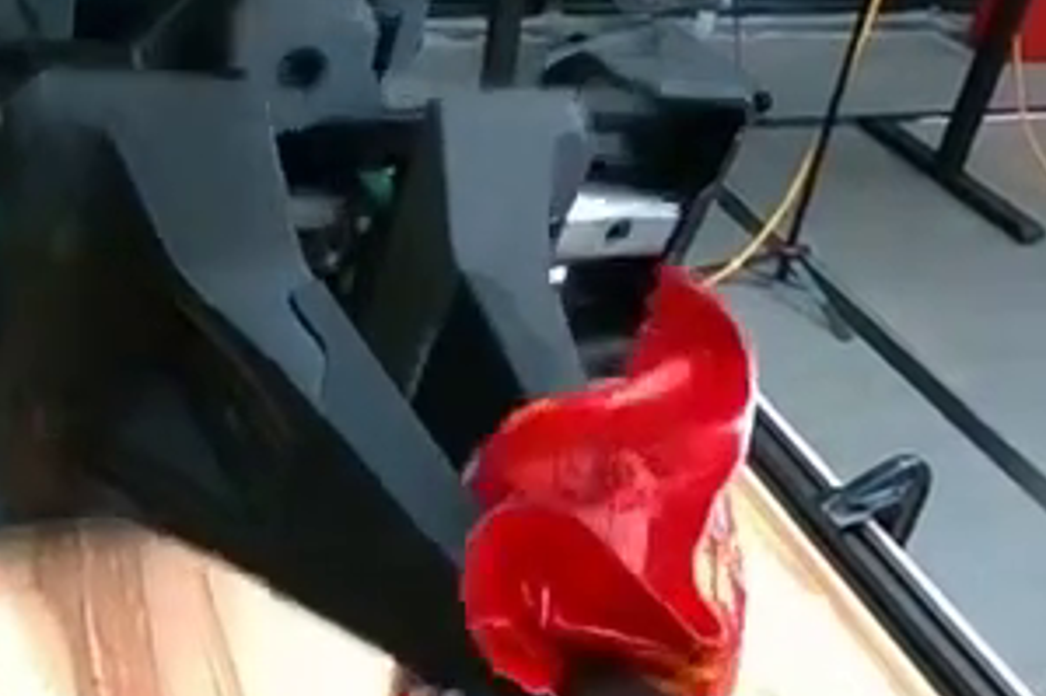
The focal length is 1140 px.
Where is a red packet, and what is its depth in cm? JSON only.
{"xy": [603, 550], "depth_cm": 10.5}
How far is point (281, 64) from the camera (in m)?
0.161
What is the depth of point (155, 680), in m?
0.487
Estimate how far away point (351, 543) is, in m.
0.124
